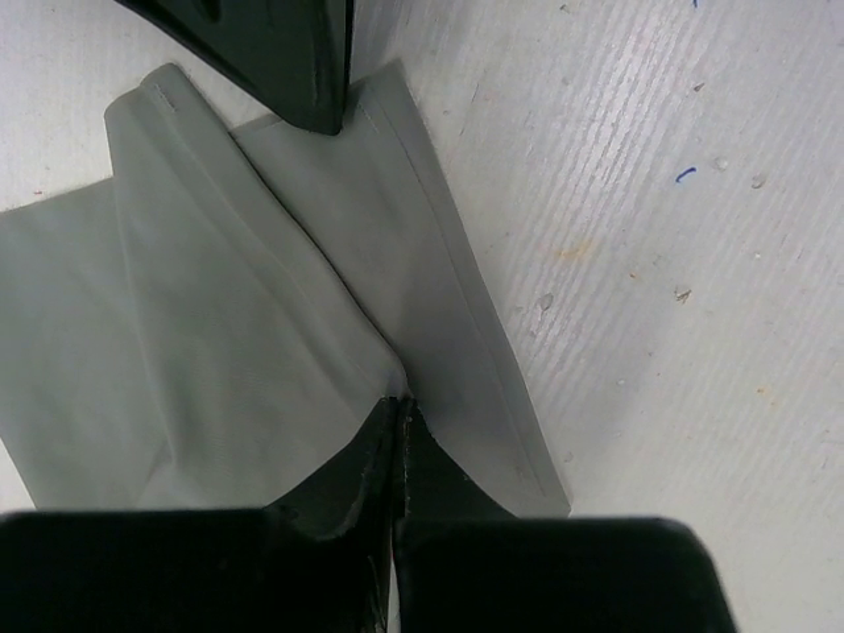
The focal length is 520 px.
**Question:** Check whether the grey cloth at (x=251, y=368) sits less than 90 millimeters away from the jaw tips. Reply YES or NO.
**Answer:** YES

